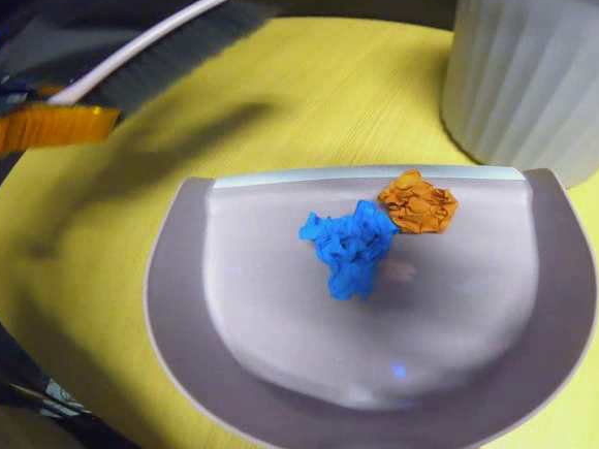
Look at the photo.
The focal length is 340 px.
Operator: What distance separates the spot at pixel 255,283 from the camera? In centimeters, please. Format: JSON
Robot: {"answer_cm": 18}
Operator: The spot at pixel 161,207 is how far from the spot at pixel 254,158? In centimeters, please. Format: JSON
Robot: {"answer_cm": 9}
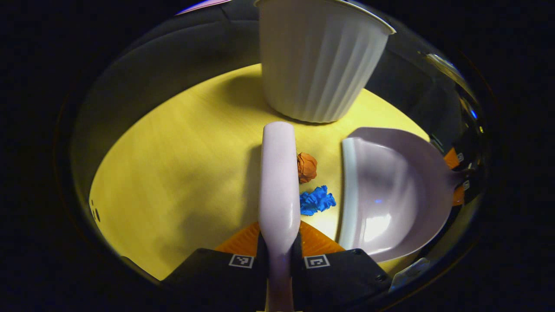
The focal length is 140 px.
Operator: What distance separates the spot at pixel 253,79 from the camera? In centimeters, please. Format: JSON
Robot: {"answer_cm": 30}
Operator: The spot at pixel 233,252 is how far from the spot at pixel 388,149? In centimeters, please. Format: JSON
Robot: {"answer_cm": 29}
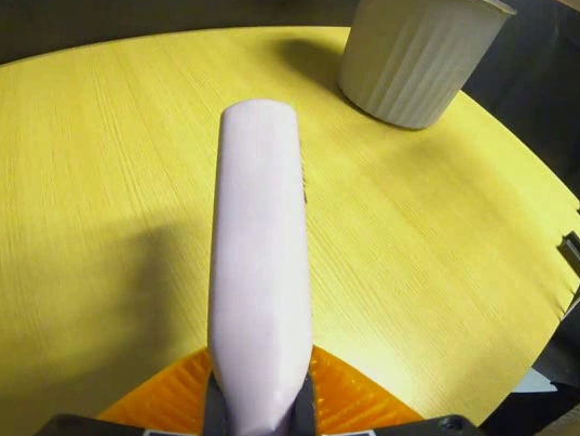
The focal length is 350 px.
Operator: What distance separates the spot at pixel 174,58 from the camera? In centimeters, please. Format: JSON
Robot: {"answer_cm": 43}
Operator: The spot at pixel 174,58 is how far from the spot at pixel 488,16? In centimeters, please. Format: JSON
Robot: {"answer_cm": 42}
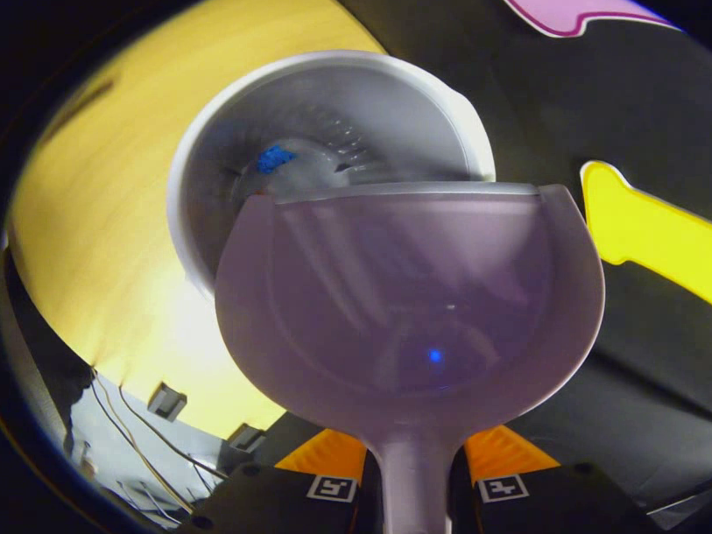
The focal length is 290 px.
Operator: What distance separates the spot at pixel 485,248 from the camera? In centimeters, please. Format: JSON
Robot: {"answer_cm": 15}
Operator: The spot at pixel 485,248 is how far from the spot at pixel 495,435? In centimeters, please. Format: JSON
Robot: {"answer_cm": 12}
